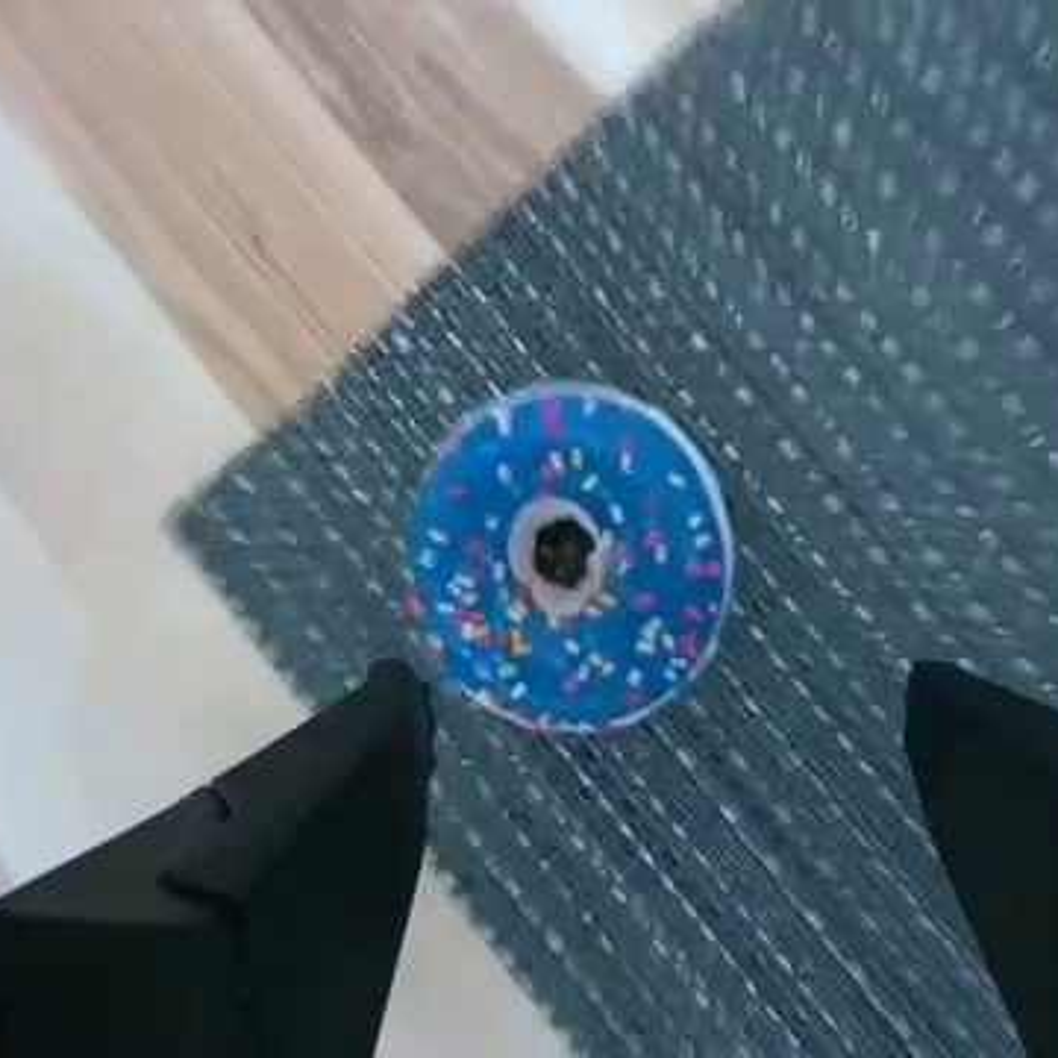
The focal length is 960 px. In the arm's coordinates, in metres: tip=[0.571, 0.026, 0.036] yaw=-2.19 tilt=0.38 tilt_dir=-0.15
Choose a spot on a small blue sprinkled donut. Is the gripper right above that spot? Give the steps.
Small blue sprinkled donut: pixel (571, 589)
Where the gripper would land: (691, 666)
Error right in the picture ~ -0.018 m
Error up in the picture ~ 0.011 m
Picture right, in the arm's axes = (cos(yaw), sin(yaw)) = (cos(-2.19), sin(-2.19)) = (-0.580, -0.814)
Picture up, in the arm's axes = (-sin(yaw), cos(yaw)) = (0.814, -0.580)
Move = error right * picture right + error up * picture up = -0.018 * (-0.580, -0.814) + 0.011 * (0.814, -0.580) = (0.019, 0.008) m
Target = tip + move = (0.571, 0.026) + (0.019, 0.008) = (0.590, 0.034) m
Length of the move = sqrt(0.019**2 + 0.008**2) = 0.021 m
Lined up (within 0.02 m)? 0.021 >= 0.02, so no
